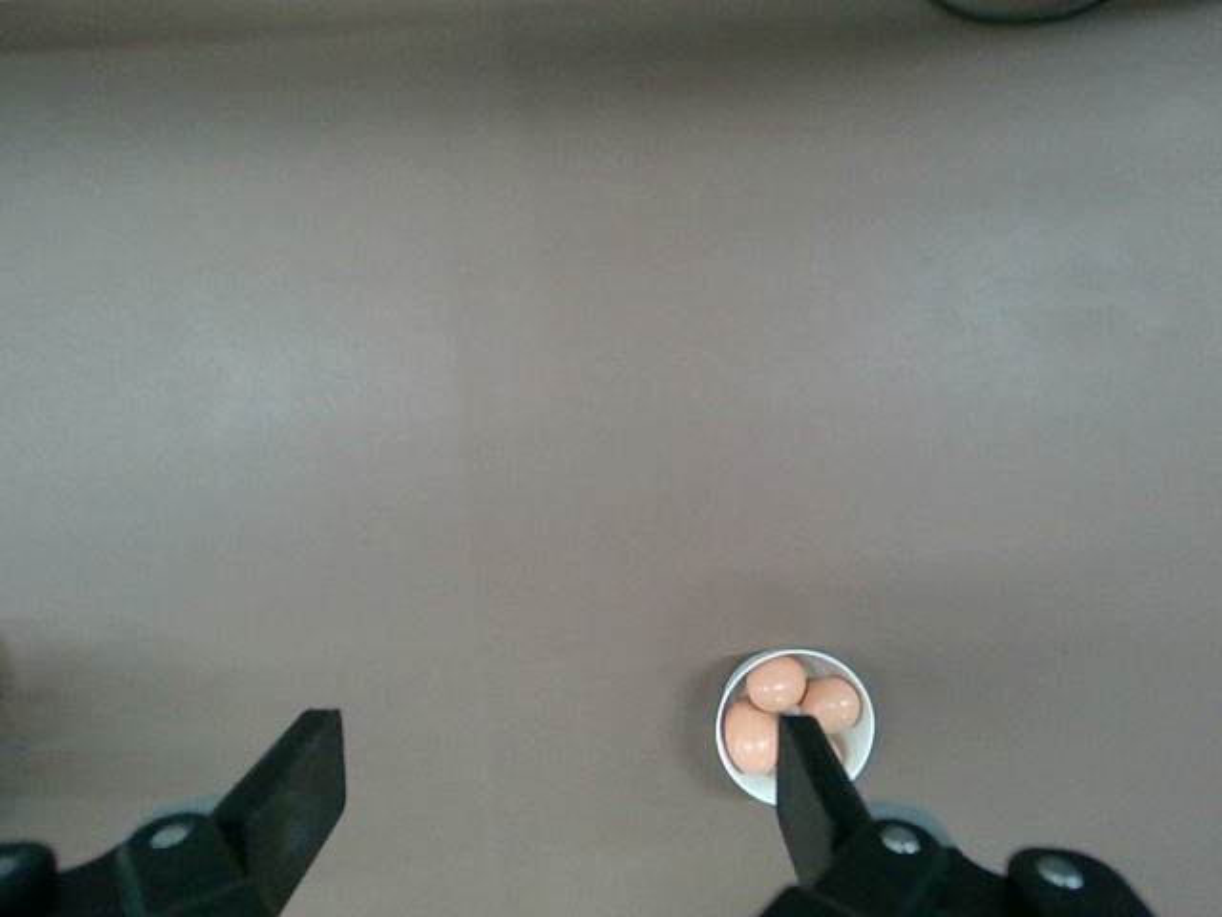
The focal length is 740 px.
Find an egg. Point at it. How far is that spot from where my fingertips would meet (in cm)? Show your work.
Where the fingertips would meet: pixel (566, 730), depth ≈ 16.4 cm
Egg: pixel (774, 682), depth ≈ 53.3 cm
Forward = object depth - fingertip depth = 53.3 - 16.4 = 36.9 cm
Right of the fingertips ≈ 12.5 cm
Down from the fingertips ≈ 10.0 cm
Straight-line distance = √(forward² + right² + down²) = √(36.9² + 12.5² + 10.0²) = 40.2 cm
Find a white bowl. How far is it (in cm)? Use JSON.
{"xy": [854, 740], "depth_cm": 54.2}
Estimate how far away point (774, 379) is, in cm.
57.8
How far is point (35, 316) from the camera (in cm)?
56.8
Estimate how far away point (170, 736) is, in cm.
58.0
